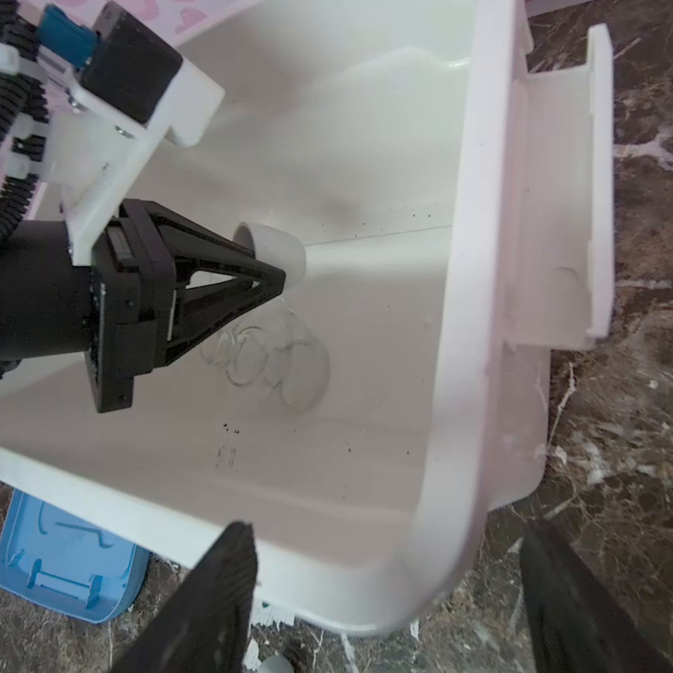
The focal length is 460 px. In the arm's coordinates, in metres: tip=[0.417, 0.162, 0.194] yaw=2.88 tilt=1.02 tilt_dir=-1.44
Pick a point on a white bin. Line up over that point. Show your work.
White bin: pixel (385, 140)
Where the gripper would land: (402, 544)
Offset right in the picture ≈ -0.063 m
Offset up in the picture ≈ 0.214 m
Picture right, in the arm's axes = (cos(yaw), sin(yaw)) = (cos(2.88), sin(2.88)) = (-0.966, 0.259)
Picture up, in the arm's axes = (-sin(yaw), cos(yaw)) = (-0.259, -0.966)
Move = offset right · picture right + offset up · picture up = -0.063 · (-0.966, 0.259) + 0.214 · (-0.259, -0.966) = (0.005, -0.223) m
Goal = tip + move = (0.417, 0.162) + (0.005, -0.223) = (0.422, -0.061) m
Distance to move = √(0.005² + (-0.223)²) = 0.223 m
Already lined up (within 0.02 m)? 0.223 ≥ 0.02, so no
